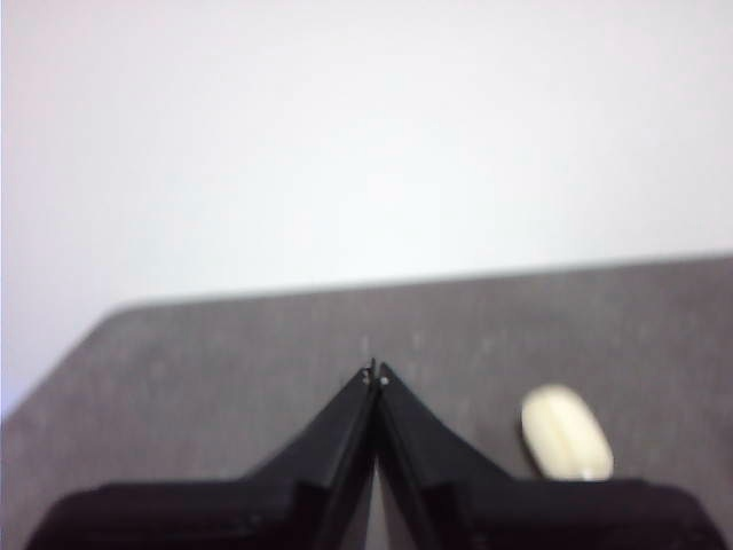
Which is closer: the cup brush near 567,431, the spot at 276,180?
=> the cup brush near 567,431
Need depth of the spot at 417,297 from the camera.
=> 745 mm
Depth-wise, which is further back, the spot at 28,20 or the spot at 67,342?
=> the spot at 67,342
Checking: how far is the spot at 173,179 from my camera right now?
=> 703 mm
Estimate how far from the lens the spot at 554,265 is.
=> 802 mm
